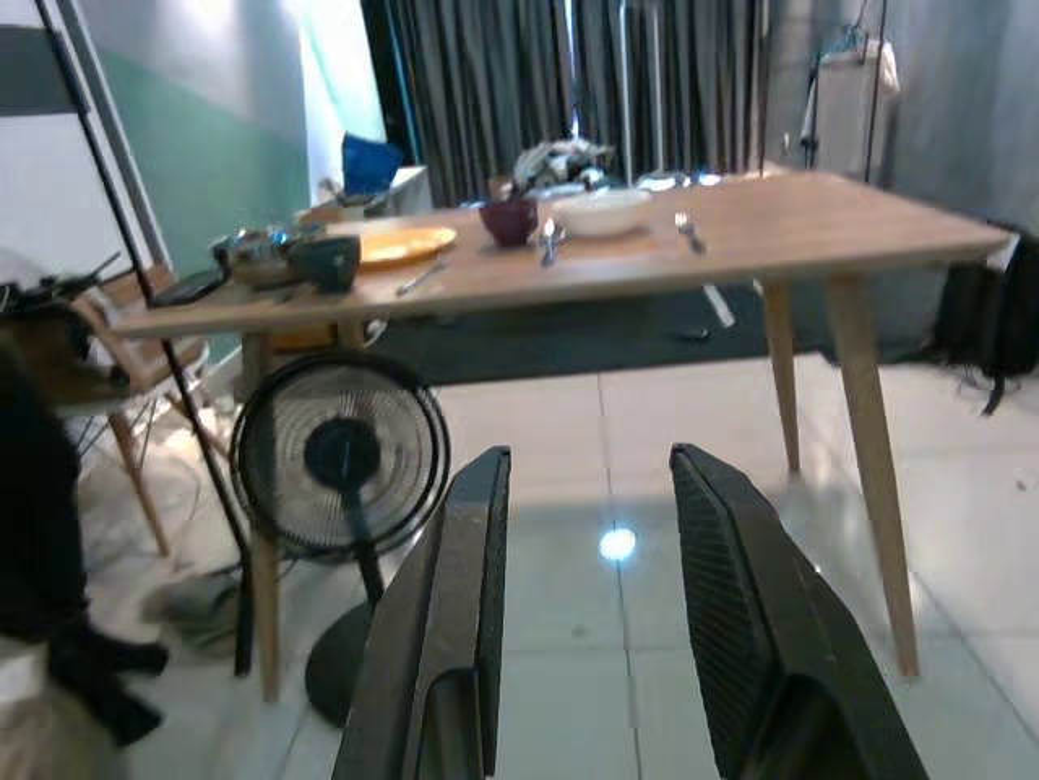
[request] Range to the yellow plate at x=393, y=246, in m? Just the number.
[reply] 0.991
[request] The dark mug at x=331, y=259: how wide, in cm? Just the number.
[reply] 8.7
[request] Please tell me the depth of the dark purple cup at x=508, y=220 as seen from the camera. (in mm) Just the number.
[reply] 925
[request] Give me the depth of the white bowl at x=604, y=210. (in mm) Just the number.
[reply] 901
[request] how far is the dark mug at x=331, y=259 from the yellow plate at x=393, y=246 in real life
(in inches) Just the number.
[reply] 6.7
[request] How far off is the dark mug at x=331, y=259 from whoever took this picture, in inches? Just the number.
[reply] 32.9
